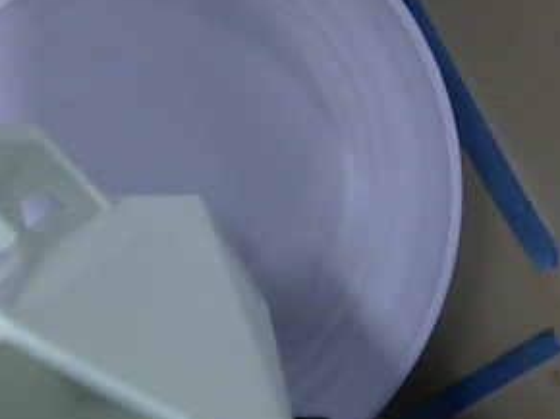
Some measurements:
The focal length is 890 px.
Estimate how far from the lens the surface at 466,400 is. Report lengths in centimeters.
31.4 centimeters
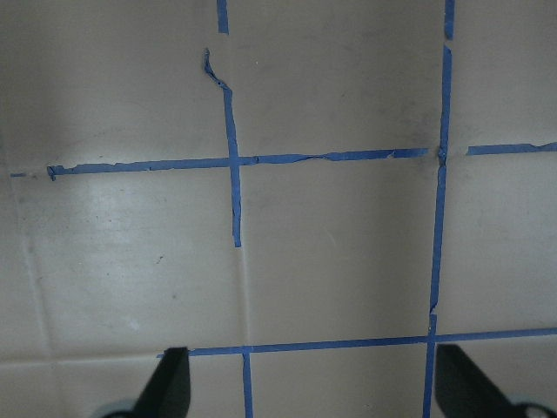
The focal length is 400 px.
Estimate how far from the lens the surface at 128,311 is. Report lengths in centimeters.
49.6 centimeters
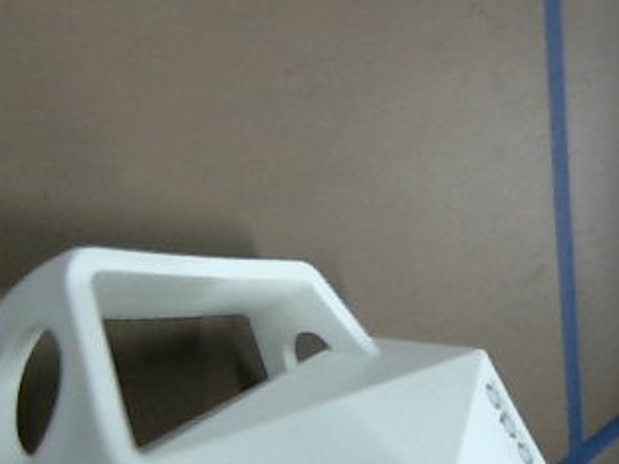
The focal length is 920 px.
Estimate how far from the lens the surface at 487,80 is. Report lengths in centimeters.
27.5 centimeters
